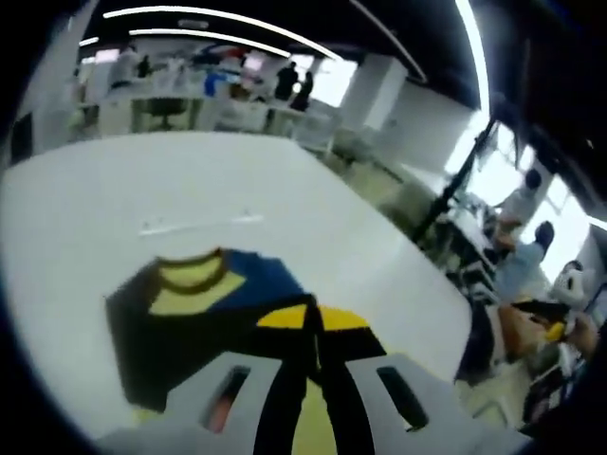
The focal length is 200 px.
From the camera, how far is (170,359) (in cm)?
14.7

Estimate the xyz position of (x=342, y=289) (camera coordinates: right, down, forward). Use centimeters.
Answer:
(6.3, 13.3, 37.7)

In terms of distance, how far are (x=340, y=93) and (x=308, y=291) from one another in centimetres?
536.5

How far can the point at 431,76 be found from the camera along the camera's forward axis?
3241mm

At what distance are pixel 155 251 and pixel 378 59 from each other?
481.6 centimetres

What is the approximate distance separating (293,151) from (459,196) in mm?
760

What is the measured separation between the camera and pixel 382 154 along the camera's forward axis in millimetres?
4708

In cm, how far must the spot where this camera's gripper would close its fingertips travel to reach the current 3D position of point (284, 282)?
22.2

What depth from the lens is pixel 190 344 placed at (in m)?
0.17

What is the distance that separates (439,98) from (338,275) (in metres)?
5.08

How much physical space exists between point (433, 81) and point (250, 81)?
4.50 m

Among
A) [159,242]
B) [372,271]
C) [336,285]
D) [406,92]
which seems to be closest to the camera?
[159,242]

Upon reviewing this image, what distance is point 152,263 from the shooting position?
0.24 metres

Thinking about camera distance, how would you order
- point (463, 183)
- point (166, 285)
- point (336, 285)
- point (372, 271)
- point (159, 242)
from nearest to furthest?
point (166, 285)
point (159, 242)
point (336, 285)
point (372, 271)
point (463, 183)

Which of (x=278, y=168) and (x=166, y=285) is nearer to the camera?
(x=166, y=285)

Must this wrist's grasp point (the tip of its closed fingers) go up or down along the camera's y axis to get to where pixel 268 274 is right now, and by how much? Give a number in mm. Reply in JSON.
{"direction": "down", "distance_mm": 41}

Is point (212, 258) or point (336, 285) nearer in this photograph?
point (212, 258)

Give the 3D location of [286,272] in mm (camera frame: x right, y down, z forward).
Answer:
(-43, 92, 355)

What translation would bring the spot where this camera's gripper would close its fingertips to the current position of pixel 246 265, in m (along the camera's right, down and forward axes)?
(-0.109, 0.025, 0.205)

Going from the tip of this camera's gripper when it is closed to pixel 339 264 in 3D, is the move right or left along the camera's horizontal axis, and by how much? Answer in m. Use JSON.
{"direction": "right", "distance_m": 0.064}

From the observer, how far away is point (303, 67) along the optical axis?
485.5 cm

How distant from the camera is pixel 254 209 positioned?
0.47 meters

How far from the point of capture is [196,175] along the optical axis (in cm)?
48.5

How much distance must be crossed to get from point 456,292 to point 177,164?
3.175 ft

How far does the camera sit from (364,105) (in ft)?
11.96

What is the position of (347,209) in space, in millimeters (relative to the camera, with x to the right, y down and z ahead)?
(119, -39, 649)

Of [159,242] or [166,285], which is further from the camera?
[159,242]
